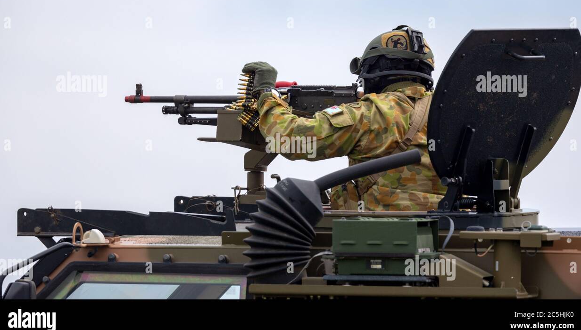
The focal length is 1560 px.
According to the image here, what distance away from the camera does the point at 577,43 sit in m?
8.74

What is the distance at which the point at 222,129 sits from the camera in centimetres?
1374

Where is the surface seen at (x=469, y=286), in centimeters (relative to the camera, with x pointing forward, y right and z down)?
(694, 80, 54)

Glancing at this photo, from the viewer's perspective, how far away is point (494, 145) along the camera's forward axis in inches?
350

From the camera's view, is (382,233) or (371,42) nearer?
(382,233)

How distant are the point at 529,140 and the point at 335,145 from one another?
1.82m

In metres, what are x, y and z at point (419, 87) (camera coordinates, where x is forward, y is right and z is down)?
(11.09, 0.91, -0.55)

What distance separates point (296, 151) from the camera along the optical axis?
10383mm

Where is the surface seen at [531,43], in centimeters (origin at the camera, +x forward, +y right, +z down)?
(845, 130, -66)

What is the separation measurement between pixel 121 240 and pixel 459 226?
2.02m

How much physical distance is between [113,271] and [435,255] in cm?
198

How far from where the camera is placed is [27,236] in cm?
1209

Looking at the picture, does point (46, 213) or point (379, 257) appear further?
point (46, 213)

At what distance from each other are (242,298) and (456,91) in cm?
178

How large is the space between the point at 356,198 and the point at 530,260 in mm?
3617

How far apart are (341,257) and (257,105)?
13.8 feet

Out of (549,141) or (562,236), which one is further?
(549,141)

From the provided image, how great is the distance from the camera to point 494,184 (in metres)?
8.84

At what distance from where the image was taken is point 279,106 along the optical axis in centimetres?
1068

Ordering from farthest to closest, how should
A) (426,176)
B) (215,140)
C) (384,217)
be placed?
(215,140), (426,176), (384,217)

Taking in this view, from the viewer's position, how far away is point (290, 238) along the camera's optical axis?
7464 mm

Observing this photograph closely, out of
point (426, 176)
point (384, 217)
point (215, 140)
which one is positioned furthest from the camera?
point (215, 140)
